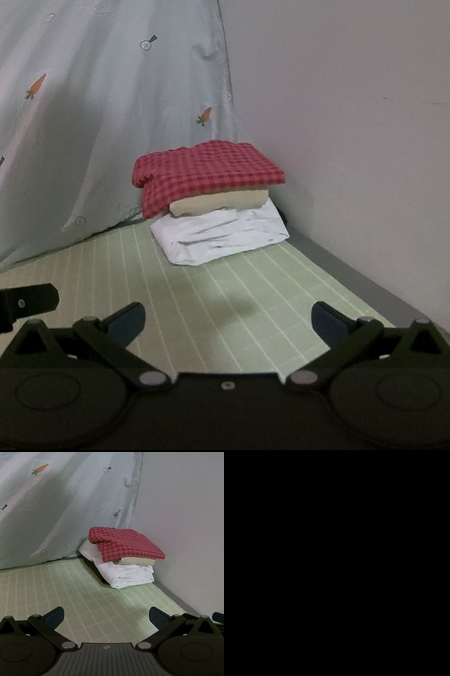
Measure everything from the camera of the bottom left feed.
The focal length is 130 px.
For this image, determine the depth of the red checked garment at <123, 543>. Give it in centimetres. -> 47.4 cm or so.
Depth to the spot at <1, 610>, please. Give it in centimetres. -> The camera is 27.8 cm from the spot at <1, 610>.
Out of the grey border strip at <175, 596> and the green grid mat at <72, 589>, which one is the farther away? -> the grey border strip
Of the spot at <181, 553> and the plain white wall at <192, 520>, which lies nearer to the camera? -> Closer: the plain white wall at <192, 520>
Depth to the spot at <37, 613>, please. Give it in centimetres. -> Around 31.5 cm.
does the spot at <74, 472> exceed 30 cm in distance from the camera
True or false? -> True
